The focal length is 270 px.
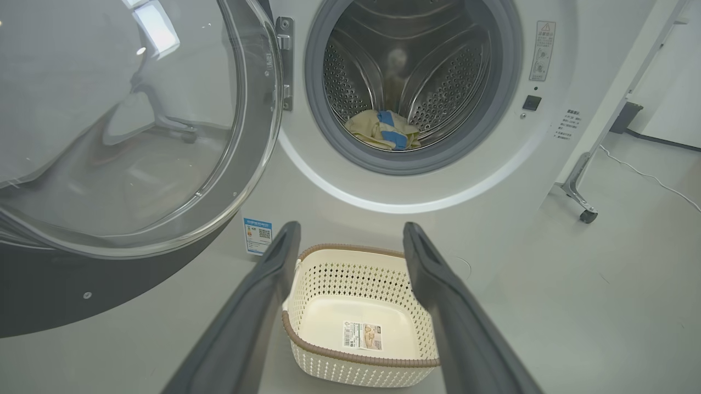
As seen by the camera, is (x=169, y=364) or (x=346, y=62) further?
(x=346, y=62)

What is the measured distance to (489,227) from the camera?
53.8 centimetres

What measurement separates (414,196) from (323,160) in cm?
19.5

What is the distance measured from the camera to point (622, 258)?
909mm

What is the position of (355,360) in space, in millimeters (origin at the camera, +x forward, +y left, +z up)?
(384, -7, -232)

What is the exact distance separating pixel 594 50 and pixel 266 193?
58.6cm

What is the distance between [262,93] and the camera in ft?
1.034

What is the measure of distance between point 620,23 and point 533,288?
644mm

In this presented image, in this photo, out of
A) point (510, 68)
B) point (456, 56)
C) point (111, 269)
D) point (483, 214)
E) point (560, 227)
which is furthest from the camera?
point (560, 227)

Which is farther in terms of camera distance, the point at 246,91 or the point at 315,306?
the point at 315,306

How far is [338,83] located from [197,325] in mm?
664

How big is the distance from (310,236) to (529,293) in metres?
0.603

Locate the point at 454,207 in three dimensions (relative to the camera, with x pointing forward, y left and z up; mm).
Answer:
(520, -200, -20)

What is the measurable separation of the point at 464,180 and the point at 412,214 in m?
0.119

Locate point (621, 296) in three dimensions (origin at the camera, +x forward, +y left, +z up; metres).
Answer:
(0.755, -0.788, -0.289)

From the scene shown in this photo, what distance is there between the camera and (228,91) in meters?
0.303

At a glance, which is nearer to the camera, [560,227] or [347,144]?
[347,144]

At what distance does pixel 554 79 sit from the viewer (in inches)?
15.36

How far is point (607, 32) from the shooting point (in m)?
0.339

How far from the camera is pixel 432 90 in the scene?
0.766 meters

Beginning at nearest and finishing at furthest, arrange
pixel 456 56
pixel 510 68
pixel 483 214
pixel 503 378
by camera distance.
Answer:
pixel 503 378 → pixel 510 68 → pixel 483 214 → pixel 456 56

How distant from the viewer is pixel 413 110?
0.804 m

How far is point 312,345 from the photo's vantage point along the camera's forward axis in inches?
15.27
